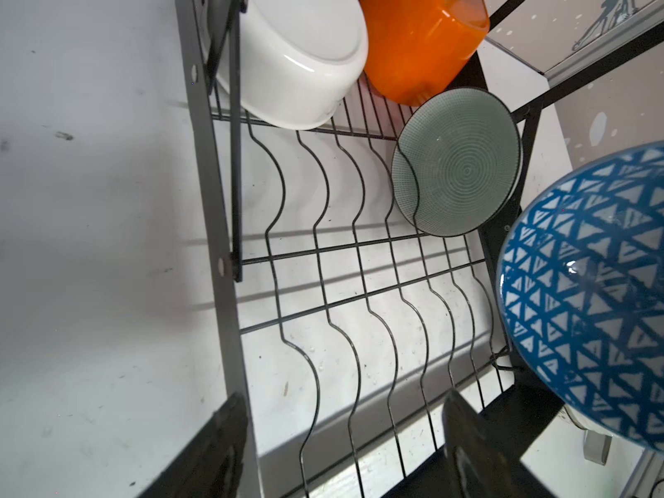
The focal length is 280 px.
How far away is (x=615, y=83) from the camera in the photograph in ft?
1.823

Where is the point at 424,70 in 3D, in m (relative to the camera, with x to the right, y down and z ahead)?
(0.083, -0.150, 0.245)

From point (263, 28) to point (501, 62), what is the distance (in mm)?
539

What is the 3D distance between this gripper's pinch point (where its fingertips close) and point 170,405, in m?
0.119

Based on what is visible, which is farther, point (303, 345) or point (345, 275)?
point (345, 275)

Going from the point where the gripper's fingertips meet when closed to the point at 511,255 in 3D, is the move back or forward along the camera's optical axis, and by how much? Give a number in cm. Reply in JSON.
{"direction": "forward", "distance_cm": 4.6}

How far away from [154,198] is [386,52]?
215 millimetres

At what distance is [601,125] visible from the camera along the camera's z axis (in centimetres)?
58.1

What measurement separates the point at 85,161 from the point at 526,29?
0.718m

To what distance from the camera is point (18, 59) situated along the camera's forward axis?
0.516ft

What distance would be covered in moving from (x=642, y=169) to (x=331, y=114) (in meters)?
0.180

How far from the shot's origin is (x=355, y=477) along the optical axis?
8.01 inches

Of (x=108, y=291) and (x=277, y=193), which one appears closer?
(x=108, y=291)

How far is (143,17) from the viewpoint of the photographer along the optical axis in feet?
0.637

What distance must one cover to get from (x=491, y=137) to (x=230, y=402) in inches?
9.01

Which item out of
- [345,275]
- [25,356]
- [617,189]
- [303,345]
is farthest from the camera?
[345,275]

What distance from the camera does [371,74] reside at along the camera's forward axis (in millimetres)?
256

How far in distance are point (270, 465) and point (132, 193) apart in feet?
0.584

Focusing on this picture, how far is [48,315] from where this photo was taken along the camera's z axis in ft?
0.476

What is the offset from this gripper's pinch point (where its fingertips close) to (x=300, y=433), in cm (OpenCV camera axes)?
(-2.4, 6.7, 9.7)

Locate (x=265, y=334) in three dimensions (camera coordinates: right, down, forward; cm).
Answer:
(-4.5, 5.4, 19.2)

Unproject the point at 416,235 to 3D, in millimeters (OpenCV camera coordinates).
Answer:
(77, -12, 249)

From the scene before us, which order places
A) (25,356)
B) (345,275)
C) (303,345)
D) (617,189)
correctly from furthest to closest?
1. (345,275)
2. (303,345)
3. (25,356)
4. (617,189)

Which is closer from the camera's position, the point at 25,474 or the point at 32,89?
the point at 25,474

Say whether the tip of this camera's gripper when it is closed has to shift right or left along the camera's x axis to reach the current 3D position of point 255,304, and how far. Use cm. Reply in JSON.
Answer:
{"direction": "left", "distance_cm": 5.5}

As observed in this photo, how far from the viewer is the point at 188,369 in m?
0.169

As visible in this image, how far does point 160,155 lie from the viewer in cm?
18.3
